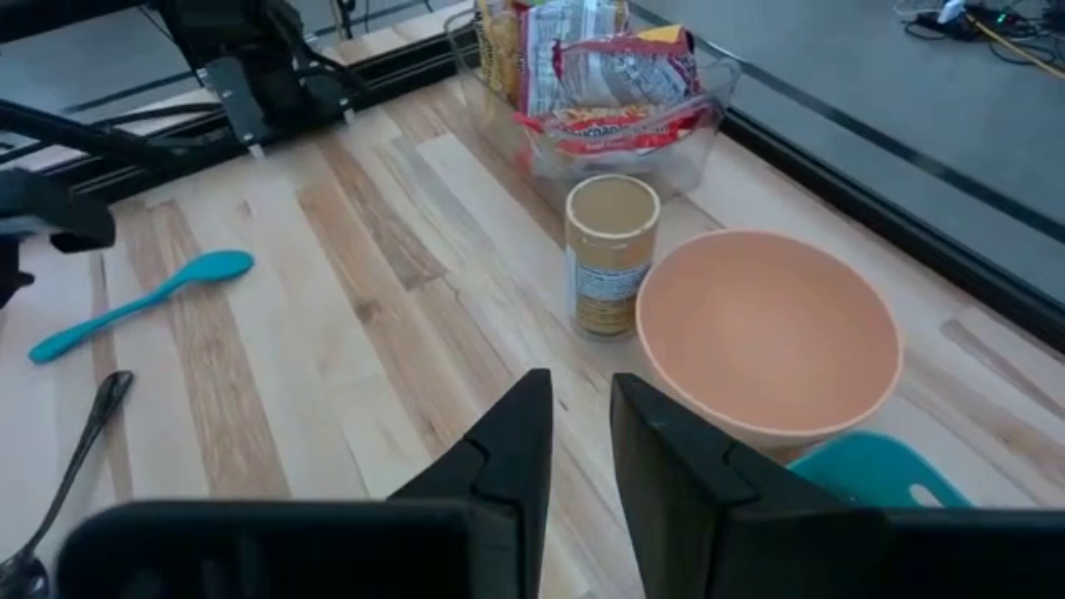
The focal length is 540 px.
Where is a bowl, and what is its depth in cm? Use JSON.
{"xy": [771, 340], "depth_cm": 37.6}
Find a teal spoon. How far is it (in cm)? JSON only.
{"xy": [220, 265], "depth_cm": 46.7}
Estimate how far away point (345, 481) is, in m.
0.35
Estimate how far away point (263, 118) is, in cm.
58.7
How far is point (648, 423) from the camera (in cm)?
7.9
